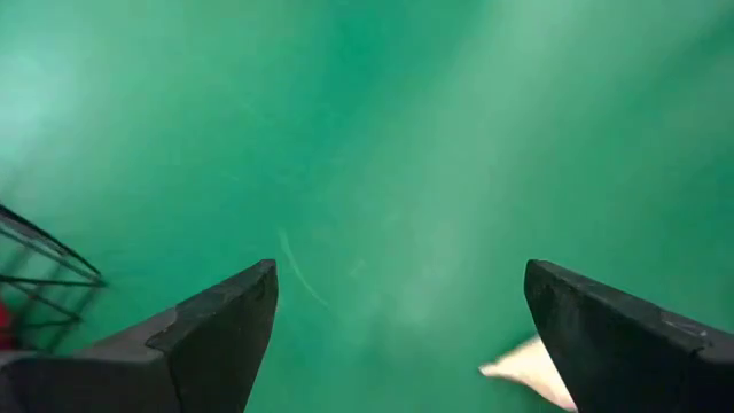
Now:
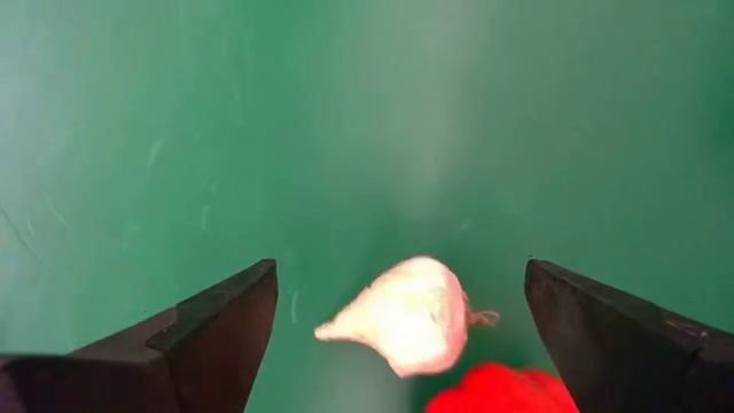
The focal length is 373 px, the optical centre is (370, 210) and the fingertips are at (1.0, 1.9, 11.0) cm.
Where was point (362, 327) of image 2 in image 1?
[530, 368]
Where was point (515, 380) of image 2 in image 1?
out of view
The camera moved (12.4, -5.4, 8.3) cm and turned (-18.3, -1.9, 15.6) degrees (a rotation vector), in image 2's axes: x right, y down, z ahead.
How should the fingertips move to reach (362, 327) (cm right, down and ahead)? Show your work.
Match in image 1: (530, 368)
Lens distortion: small
Corrected for the turn = (530, 368) rotated by (18.3, 1.9, -15.6) degrees = (554, 196)
Disparity in x = 554 - 362 = 192 px
Pixels from centre = 554 - 370 = 184 px
Depth = (focal length * move right - pixels from centre * move ahead) / disparity = (373 * 12.4 - 184 * 8.3) / 192 = (4625.2 - 1527.2) / 192 = 3098 / 192 = 16.1 cm
Right of the camera = (x - centre x) * depth / focal length = (362 - 370) * 16.1 / 373 = -0.3 cm
Down from the camera = (y - centre y) * depth / focal length = (327 - 210) * 16.1 / 373 = 5.1 cm
Offset = (right, down, depth) - fingertips = (-0.3, 5.1, 16.1) - (1.0, 1.9, 11.0) = (-1.3, 3.2, 5.1) cm
Between the fingers? no
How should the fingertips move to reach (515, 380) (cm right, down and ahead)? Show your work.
Match in image 1: out of view, so can't triangulate
Depth by eye: about 14.2 cm
Right of the camera = (x - centre x) * depth / focal length = (515 - 370) * 14.2 / 373 = 5.5 cm
Down from the camera = (y - centre y) * depth / focal length = (380 - 210) * 14.2 / 373 = 6.5 cm
Offset = (right, down, depth) - fingertips = (5.5, 6.5, 14.2) - (1.0, 1.9, 11.0) = (4.5, 4.6, 3.2) cm
Between the fingers? no
